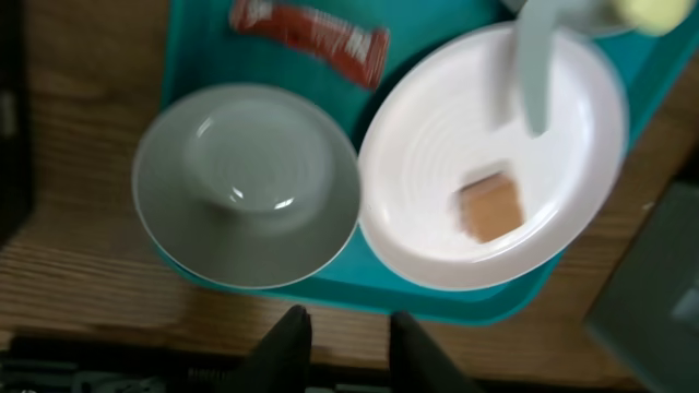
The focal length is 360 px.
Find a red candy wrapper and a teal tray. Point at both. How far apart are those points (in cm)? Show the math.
Red candy wrapper: at (351, 47), depth ≈ 19.5 cm
Teal tray: at (214, 56), depth ≈ 20.2 cm
Offset in the image plane ≈ 7.8 cm
Depth offset = 20.2 - 19.5 = 0.7 cm
Straight-line distance = sqrt(offset in the image plane^2 + depth offset^2) = sqrt(7.8^2 + 0.7^2) = 7.8 cm
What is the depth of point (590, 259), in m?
0.313
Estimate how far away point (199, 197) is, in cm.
22.6
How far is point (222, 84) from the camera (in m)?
0.209
